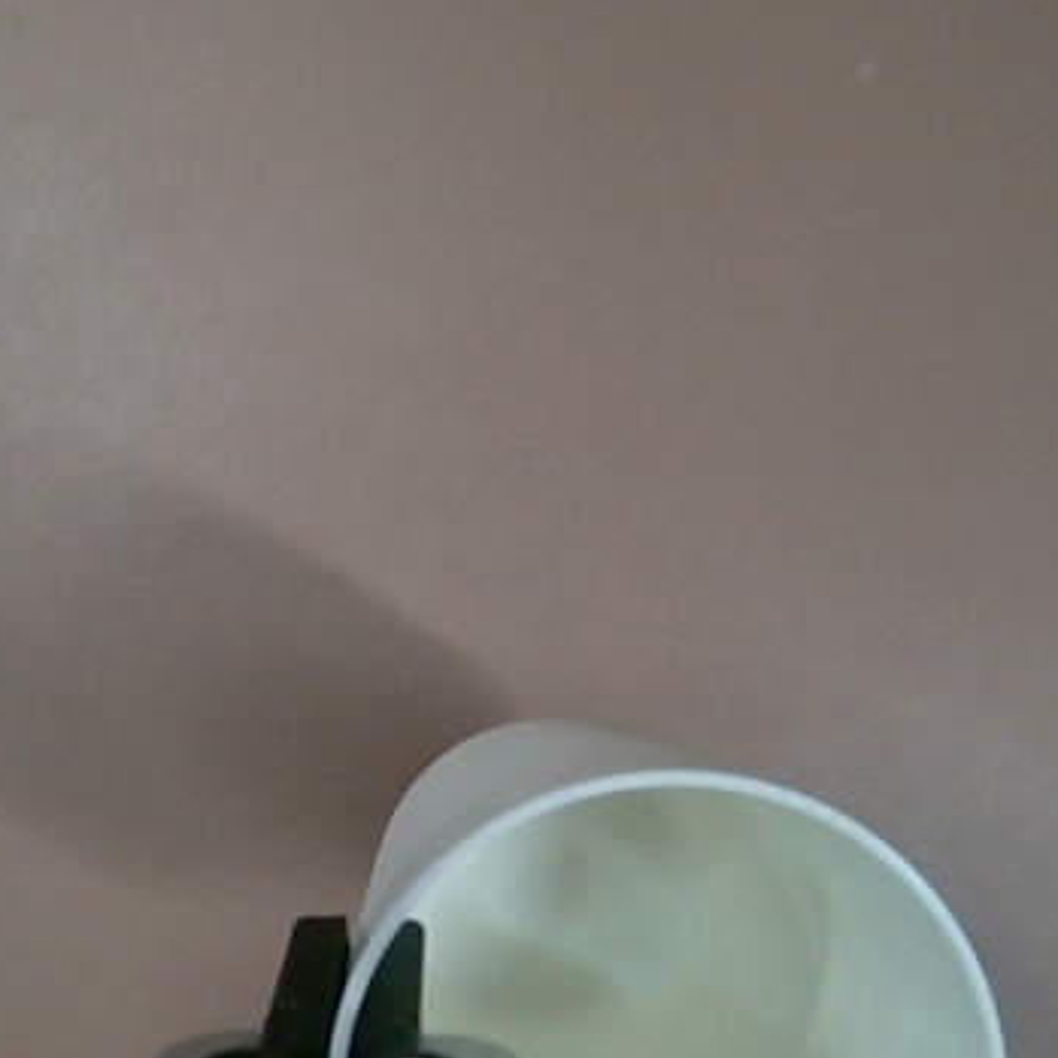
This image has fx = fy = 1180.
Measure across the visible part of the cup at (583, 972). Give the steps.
True size ≈ 7.3 cm
Endpoints: (360, 950), (996, 1015)
Size in pixels = √((996 - 360)² + (1015 - 950)²) = 639 px
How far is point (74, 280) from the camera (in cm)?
24.1
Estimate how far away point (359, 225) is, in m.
0.245
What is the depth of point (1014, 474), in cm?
25.6
